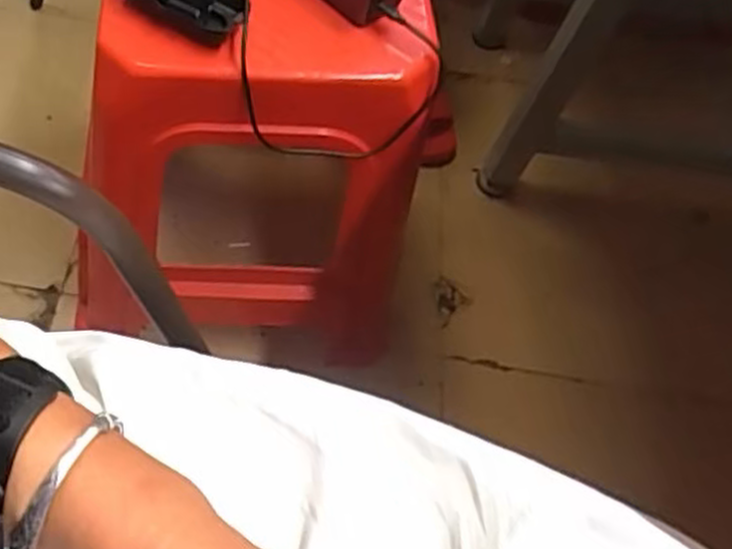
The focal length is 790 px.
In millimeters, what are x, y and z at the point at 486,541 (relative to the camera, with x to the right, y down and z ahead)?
(42, 101, 335)

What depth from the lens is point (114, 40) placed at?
627 mm

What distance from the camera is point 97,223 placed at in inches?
17.08

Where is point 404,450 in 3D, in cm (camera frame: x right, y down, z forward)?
(1.4, 7.7, 37.2)

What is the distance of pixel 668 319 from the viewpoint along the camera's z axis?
1.141 metres

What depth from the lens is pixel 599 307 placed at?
115.9 cm

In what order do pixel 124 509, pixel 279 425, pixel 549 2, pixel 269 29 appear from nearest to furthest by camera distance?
pixel 124 509 < pixel 279 425 < pixel 269 29 < pixel 549 2

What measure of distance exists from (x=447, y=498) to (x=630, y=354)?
32.76 inches

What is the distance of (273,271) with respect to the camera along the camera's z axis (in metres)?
0.878

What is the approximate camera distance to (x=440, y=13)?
4.722 feet

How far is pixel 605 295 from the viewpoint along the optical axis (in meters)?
1.165

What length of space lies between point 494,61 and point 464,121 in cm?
16.0

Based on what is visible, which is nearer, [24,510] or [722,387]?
[24,510]

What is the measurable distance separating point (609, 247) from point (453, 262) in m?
0.209

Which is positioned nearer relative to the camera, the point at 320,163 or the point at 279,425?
the point at 279,425

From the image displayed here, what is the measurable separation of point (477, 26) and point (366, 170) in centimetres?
79.5

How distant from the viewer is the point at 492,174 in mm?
1204

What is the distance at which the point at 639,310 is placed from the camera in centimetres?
115.0

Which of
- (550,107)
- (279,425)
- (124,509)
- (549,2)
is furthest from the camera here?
(549,2)

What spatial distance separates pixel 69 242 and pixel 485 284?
1.897 ft

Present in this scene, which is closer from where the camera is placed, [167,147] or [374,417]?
[374,417]

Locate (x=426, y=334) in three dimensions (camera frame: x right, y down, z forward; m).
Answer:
(0.072, 0.076, 1.109)

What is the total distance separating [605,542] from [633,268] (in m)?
0.886
